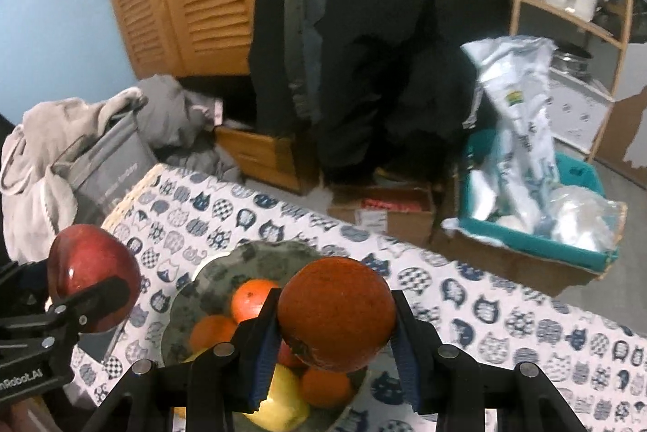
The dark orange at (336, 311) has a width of 4.1 cm.
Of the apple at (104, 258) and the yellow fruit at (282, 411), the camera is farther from the yellow fruit.
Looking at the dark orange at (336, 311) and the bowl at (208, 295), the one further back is the bowl.
